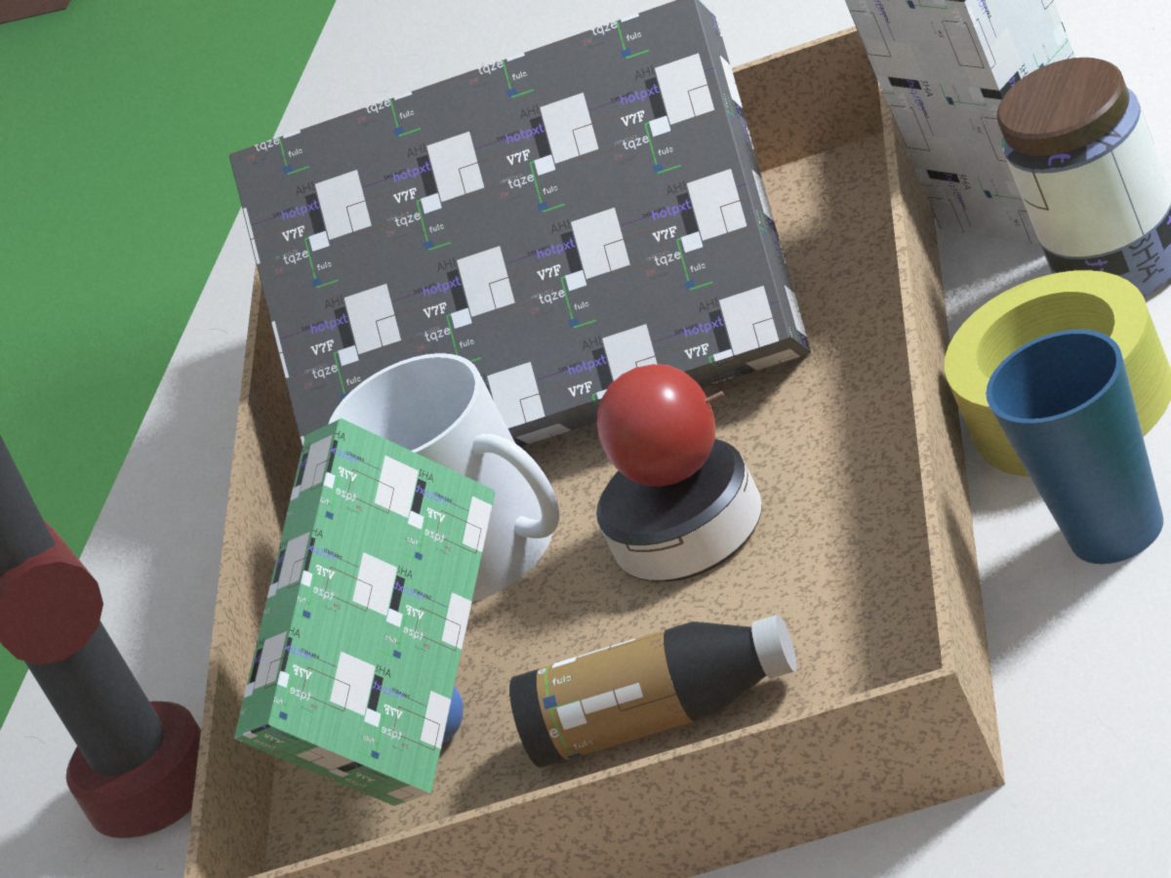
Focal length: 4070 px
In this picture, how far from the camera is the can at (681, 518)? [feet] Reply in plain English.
Its depth is about 7.0 feet.

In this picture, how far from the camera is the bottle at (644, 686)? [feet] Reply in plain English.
Its depth is about 6.7 feet.

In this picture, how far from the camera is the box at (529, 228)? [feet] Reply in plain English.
Its depth is about 7.5 feet.

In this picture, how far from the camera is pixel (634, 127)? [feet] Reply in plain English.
Its depth is about 7.5 feet.

